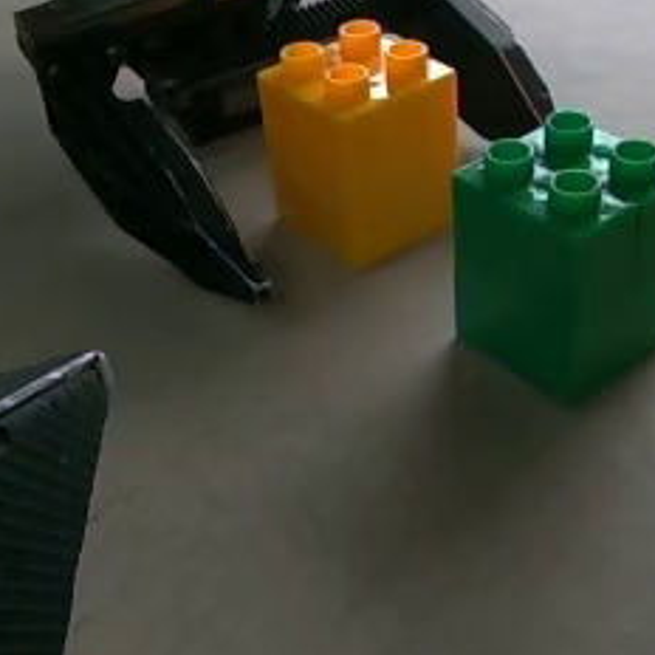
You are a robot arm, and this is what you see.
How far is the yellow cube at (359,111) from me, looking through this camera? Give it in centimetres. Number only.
23
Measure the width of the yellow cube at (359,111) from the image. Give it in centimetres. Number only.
4
